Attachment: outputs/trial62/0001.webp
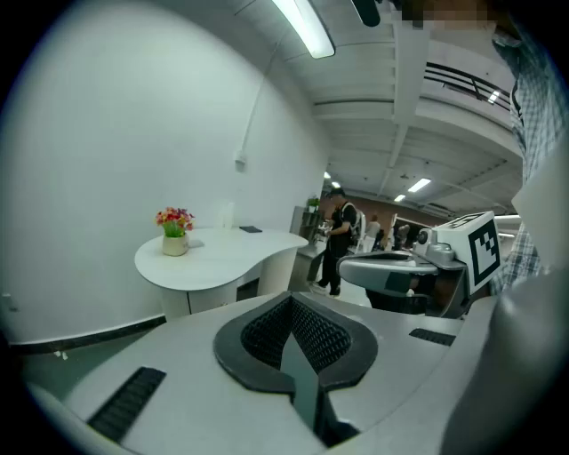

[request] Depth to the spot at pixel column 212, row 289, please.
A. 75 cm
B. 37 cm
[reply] B. 37 cm
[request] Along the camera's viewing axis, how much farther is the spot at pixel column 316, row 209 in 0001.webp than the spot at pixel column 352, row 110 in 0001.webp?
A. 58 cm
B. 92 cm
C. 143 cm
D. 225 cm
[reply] B. 92 cm
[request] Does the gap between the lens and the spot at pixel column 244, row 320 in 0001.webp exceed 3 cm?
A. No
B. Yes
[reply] B. Yes
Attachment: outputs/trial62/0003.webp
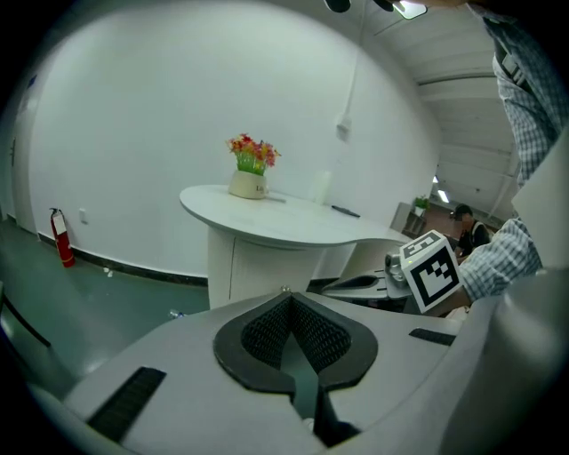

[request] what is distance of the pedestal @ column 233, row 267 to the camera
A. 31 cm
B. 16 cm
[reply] A. 31 cm
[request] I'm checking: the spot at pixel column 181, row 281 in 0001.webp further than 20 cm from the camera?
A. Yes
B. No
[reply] A. Yes
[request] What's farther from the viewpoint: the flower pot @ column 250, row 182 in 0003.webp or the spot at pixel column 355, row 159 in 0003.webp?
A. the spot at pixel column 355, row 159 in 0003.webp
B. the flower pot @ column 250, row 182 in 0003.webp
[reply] A. the spot at pixel column 355, row 159 in 0003.webp
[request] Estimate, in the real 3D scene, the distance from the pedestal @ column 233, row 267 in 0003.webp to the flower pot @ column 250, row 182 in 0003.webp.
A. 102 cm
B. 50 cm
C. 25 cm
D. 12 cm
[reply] C. 25 cm
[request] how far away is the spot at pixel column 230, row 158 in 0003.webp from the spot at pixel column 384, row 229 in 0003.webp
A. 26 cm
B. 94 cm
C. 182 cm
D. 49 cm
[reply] B. 94 cm
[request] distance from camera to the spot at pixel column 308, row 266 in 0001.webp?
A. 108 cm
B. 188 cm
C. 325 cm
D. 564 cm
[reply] B. 188 cm
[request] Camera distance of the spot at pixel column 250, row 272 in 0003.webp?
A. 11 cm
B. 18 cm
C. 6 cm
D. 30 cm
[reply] D. 30 cm
